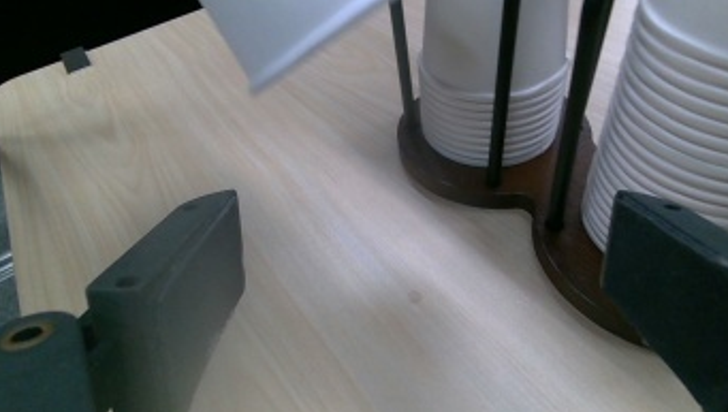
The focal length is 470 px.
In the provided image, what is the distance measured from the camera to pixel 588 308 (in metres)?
0.18

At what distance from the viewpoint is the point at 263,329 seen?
8.01 inches

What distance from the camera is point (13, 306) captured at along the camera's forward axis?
1022 millimetres

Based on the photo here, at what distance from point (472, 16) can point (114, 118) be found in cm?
27.3

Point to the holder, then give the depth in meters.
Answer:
[485, 186], 0.228 meters

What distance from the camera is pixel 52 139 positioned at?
33.1cm

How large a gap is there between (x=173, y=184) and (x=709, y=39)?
262 millimetres

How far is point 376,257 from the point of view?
22.1cm

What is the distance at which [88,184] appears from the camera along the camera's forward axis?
290 mm

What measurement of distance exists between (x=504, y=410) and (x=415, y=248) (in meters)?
0.08

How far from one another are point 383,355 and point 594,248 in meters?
0.10

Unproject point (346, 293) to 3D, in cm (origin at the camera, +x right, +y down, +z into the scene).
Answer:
(-0.8, 3.9, 21.0)

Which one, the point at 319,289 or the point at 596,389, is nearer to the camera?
the point at 596,389

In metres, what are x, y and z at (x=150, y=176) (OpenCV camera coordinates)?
(-0.130, -0.018, 0.287)

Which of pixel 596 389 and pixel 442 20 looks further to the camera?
pixel 442 20

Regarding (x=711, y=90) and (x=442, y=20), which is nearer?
(x=711, y=90)

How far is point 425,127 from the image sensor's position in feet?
0.82

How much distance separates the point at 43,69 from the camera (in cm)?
40.9
